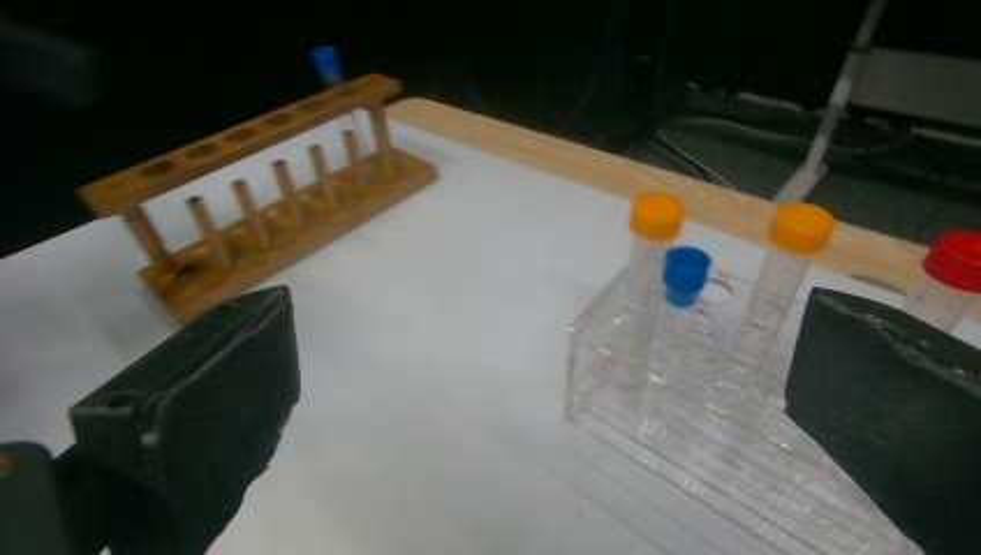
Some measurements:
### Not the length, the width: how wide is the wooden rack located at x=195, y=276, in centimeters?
Close to 10.4 centimeters.

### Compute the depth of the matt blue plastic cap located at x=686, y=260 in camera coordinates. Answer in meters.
Roughly 0.182 meters.

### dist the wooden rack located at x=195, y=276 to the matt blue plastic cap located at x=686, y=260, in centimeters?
Straight line: 32.8 centimeters.

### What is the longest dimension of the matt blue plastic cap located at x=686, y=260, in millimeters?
Approximately 23 millimeters.

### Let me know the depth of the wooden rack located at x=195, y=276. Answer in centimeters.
Around 35.4 centimeters.

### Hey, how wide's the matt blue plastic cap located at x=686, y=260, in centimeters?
Best guess: 1.4 centimeters.

